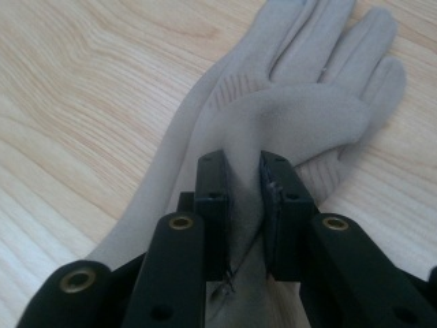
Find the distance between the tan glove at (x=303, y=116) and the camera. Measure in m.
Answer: The tan glove at (x=303, y=116) sits about 0.110 m away.
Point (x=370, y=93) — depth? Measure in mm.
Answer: Around 119 mm.
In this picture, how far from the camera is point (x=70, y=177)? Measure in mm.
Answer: Around 125 mm.
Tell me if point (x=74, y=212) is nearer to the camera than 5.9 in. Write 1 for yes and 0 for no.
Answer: 1
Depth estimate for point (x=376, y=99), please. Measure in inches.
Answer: Roughly 4.6 in from the viewpoint.
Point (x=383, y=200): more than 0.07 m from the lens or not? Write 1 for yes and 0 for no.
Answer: 1
